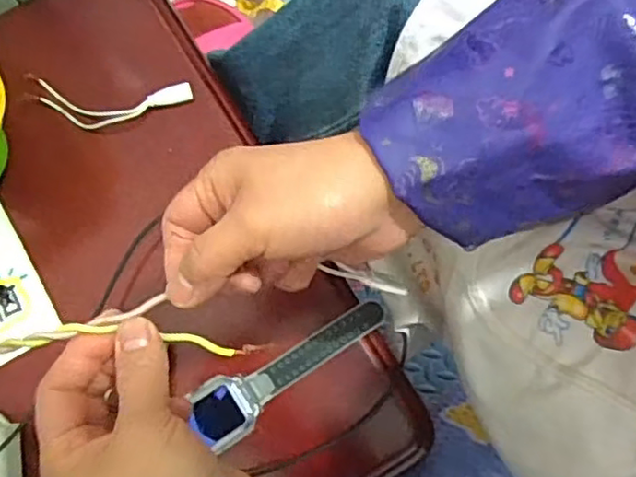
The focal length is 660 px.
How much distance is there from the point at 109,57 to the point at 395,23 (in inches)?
9.76

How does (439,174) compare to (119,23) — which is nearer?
(439,174)

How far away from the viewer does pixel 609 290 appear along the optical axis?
1.253 feet

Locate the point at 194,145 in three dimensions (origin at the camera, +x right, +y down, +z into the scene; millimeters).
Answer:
(-96, -73, 513)

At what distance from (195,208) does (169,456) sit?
0.108m

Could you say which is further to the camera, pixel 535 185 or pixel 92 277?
pixel 92 277

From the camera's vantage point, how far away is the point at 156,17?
501 mm

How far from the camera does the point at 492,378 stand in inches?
15.91

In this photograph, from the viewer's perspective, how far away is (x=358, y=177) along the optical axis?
26.7 centimetres

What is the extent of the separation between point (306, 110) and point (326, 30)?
65 millimetres

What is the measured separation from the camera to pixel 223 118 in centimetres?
49.7

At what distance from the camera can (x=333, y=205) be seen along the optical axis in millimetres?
267

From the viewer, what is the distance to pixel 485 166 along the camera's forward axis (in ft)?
0.860

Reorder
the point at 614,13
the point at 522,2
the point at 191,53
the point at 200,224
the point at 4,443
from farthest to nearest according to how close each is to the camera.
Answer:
the point at 191,53 → the point at 4,443 → the point at 200,224 → the point at 522,2 → the point at 614,13

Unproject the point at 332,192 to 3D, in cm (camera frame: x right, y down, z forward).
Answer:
(0.6, -1.9, 26.7)

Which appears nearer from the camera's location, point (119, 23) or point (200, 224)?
point (200, 224)

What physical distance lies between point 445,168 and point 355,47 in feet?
0.603

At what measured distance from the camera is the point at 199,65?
50.0 cm

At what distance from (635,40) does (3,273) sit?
0.412 m

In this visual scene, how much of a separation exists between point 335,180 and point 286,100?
0.269 metres

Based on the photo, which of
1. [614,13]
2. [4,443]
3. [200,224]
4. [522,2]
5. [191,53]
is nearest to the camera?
[614,13]

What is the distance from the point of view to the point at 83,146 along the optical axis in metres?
0.502

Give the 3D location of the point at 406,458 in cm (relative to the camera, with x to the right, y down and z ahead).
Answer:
(6.2, 15.4, 46.0)
